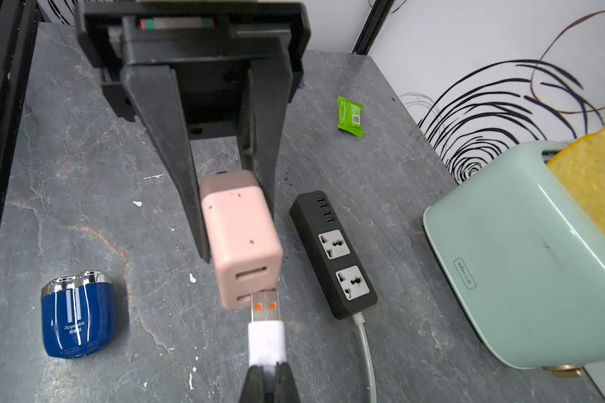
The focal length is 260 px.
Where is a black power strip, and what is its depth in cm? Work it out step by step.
Position in the image: (333, 252)
Opposite edges: (305, 193), (358, 311)
Apparent size = √((358 - 305)² + (311 - 193)²) = 129 px
Actual size ≈ 15.6 cm
Depth = focal length × actual size / apparent size = 260 × 15.6 / 129 = 31.4 cm
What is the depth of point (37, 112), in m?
0.353
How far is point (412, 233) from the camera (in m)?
0.413
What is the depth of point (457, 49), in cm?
50.4
